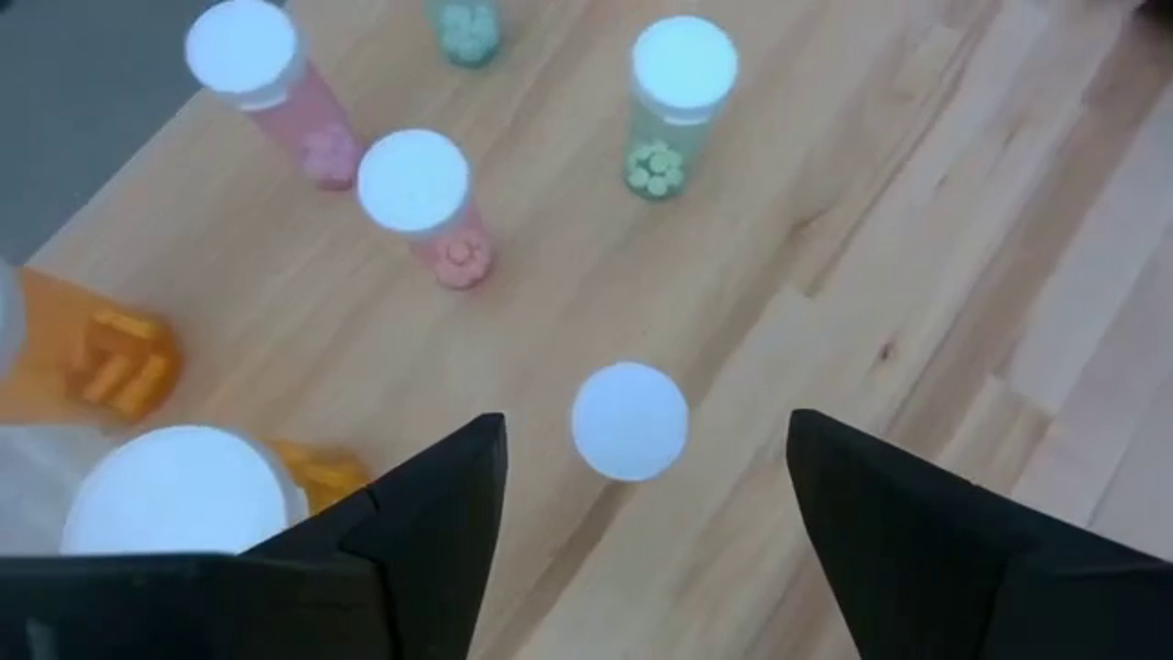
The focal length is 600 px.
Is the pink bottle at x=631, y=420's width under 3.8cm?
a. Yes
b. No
a.
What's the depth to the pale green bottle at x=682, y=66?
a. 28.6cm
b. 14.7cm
b.
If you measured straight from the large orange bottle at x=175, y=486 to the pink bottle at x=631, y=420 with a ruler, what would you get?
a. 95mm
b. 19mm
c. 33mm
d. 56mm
a.
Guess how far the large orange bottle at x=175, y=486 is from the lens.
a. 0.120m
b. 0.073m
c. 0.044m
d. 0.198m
a.
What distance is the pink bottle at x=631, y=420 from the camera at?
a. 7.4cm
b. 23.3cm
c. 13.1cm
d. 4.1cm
c.
